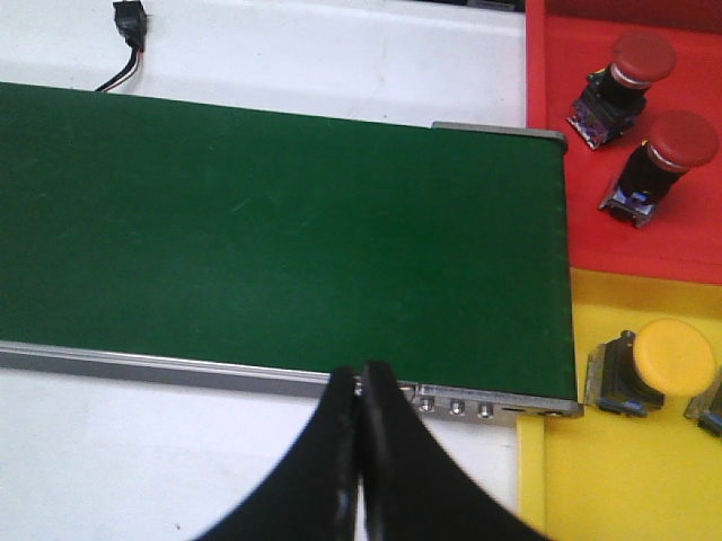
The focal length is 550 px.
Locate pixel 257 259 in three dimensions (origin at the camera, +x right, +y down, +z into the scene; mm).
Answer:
(-52, 1, 288)

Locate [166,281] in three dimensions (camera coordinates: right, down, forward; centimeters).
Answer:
(-9.6, 1.2, 28.2)

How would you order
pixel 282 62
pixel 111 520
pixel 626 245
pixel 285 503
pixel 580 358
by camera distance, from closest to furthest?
1. pixel 285 503
2. pixel 111 520
3. pixel 580 358
4. pixel 626 245
5. pixel 282 62

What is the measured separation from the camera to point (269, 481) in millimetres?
74

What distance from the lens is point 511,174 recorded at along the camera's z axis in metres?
0.312

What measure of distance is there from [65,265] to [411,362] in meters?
0.180

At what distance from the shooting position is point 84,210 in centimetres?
29.6

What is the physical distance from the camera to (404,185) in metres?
0.308

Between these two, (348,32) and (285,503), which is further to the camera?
(348,32)

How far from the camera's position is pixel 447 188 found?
1.010 feet

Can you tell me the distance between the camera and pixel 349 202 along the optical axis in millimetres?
303

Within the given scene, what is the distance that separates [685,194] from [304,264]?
276mm

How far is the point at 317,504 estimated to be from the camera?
67 millimetres

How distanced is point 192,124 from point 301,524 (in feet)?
0.953

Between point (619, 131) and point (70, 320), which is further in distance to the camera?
point (619, 131)

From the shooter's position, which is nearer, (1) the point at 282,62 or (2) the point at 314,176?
(2) the point at 314,176

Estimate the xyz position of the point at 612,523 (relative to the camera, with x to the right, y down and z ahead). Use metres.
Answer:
(0.138, 0.144, 0.303)

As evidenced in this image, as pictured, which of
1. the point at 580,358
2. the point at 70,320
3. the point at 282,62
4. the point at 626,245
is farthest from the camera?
the point at 282,62

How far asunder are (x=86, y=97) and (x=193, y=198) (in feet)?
0.309

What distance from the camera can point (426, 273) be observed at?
28.8 cm

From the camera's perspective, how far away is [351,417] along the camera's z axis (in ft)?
0.297

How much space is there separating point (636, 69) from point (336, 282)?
222mm
